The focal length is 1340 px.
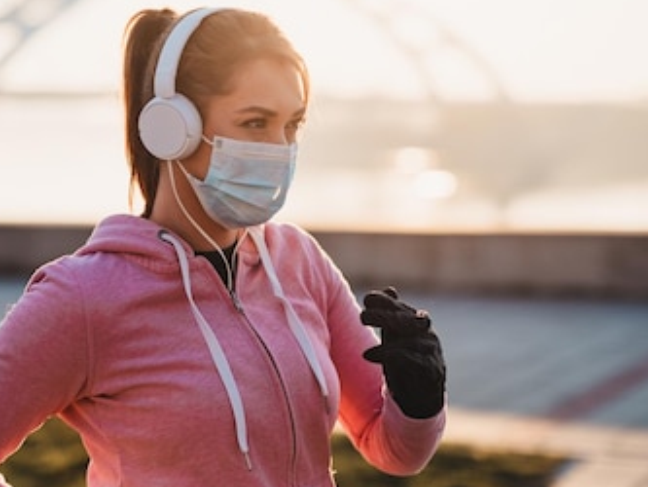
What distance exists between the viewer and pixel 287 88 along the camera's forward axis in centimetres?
196

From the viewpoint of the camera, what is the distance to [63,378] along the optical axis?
1.86 m

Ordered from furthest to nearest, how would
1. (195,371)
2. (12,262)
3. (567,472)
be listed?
(12,262) > (567,472) > (195,371)

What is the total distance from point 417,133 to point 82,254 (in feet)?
211

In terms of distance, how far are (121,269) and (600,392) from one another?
6.95 meters

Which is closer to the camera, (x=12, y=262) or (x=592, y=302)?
(x=592, y=302)

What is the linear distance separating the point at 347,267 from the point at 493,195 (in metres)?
31.1

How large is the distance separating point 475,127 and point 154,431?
58.6 meters

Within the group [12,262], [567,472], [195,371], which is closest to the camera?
[195,371]

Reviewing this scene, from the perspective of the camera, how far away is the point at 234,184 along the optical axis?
1965 mm

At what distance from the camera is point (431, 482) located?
6.31 meters

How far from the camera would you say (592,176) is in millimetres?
53389

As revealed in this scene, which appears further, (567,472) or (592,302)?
(592,302)

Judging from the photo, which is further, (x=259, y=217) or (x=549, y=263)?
(x=549, y=263)

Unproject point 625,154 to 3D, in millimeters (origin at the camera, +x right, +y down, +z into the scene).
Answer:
(15176, -4471, 67928)

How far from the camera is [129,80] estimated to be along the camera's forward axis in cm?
207

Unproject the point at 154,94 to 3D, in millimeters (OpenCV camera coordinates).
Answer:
(-254, -223, 1991)

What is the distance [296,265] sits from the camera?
2.15 meters

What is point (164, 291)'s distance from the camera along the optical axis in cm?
192

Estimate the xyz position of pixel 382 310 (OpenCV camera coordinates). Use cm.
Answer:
(8, 10, 193)

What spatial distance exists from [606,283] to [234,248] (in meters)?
11.3

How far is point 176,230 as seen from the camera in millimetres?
2041

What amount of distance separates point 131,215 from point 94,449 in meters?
0.35
